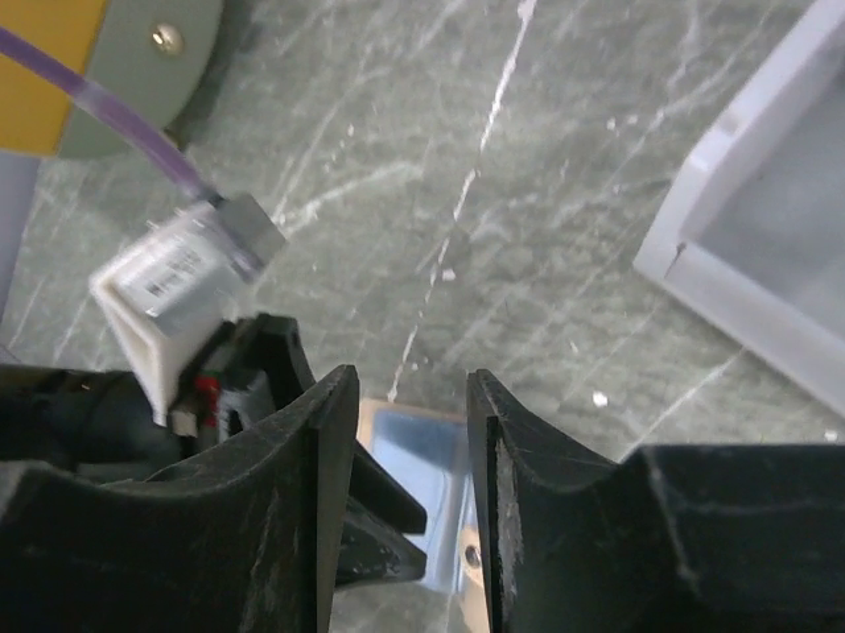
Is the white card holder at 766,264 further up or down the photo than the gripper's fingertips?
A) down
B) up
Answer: B)
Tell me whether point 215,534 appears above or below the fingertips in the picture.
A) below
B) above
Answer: A)
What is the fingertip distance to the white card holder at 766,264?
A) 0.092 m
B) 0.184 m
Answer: B)
